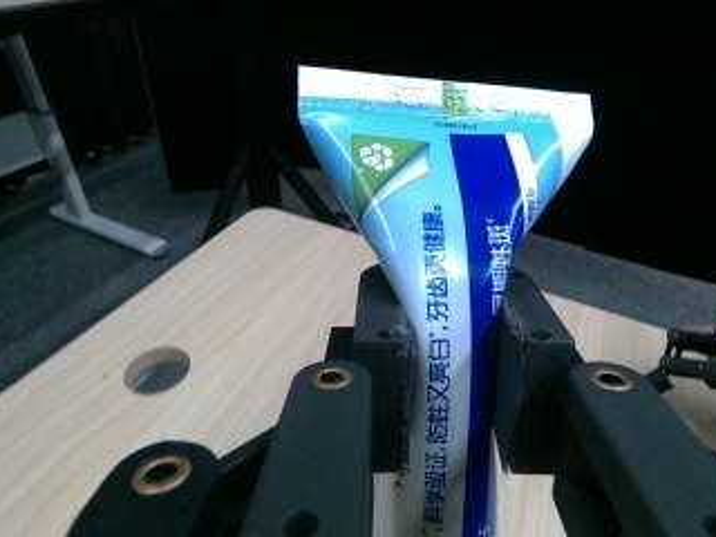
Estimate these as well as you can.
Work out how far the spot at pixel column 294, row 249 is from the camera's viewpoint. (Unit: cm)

about 54.0 centimetres

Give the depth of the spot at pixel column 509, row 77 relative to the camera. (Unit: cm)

about 116.3 centimetres

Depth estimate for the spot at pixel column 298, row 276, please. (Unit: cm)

about 50.3 centimetres

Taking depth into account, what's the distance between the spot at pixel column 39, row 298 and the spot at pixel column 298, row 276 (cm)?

about 128.1 centimetres

